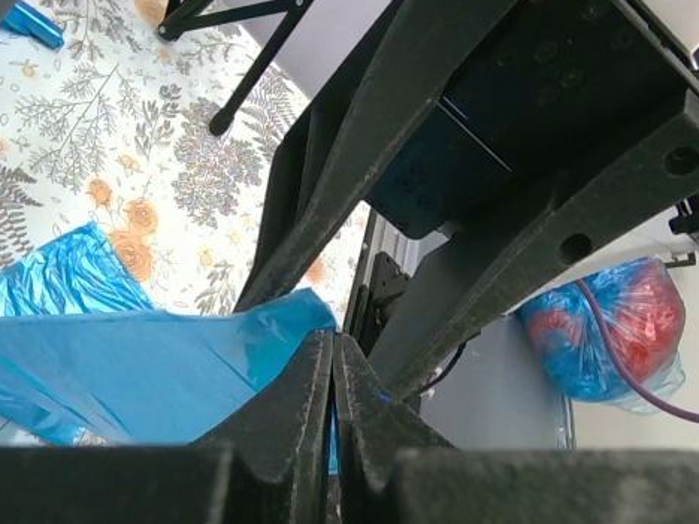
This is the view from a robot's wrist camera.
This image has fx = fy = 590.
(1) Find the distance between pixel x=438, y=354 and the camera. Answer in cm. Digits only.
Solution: 15.7
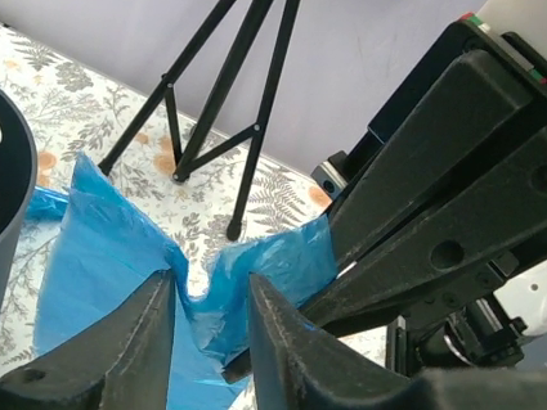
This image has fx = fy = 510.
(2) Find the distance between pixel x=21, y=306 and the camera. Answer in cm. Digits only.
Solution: 45.6
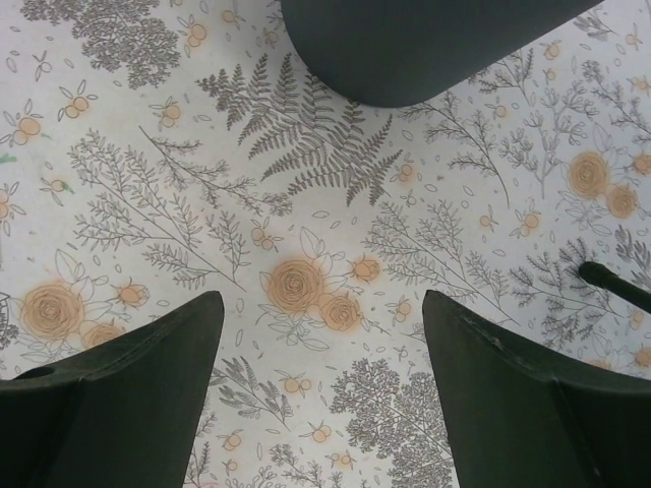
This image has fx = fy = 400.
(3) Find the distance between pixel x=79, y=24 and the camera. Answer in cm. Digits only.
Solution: 27.0
